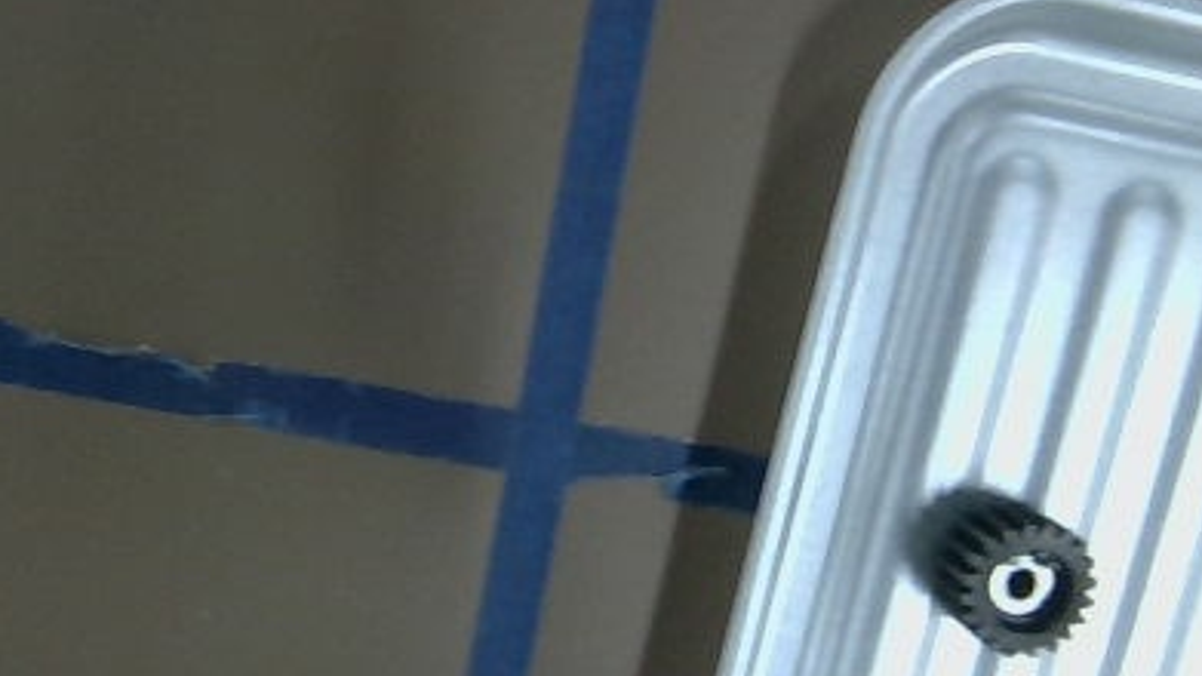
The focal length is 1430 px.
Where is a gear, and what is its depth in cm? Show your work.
Location: (1003, 566)
Endpoints: (964, 622), (1037, 512)
Size in the image = sqrt((1037 - 964)**2 + (622 - 512)**2) = 132 px
True size ~ 2.0 cm
Distance from the camera = focal length * true size / size in the image = 1430 * 2.0 / 132 = 21.7 cm
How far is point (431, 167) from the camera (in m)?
0.216
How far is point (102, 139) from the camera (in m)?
0.214
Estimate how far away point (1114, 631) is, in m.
0.228
